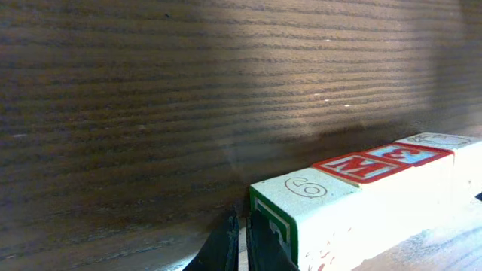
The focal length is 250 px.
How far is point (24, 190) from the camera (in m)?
0.068
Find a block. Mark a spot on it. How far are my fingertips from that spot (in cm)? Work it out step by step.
Where the fingertips would meet: at (240, 222), depth ≈ 9.5 cm
Block: at (317, 209), depth ≈ 7.8 cm
Ahead = object depth - fingertip depth = 7.8 - 9.5 = -1.7 cm
Right of the fingertips ≈ 2.5 cm
Down from the fingertips ≈ -1.0 cm
Total distance = √(ahead² + right² + down²) = √((-1.7)² + 2.5² + (-1.0)²) = 3.2 cm
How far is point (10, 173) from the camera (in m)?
0.067
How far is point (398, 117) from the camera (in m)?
0.138
